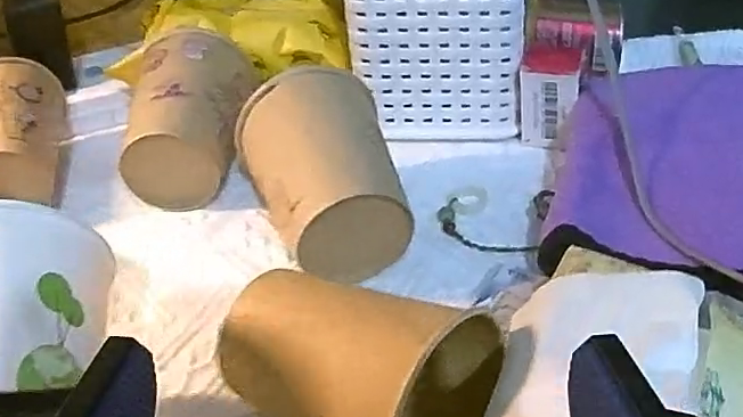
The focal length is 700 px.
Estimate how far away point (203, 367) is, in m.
0.275
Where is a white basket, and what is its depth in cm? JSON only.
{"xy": [431, 15], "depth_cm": 36.9}
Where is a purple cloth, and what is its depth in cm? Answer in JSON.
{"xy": [728, 174], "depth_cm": 30.6}
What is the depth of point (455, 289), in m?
0.305
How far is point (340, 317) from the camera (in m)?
0.214
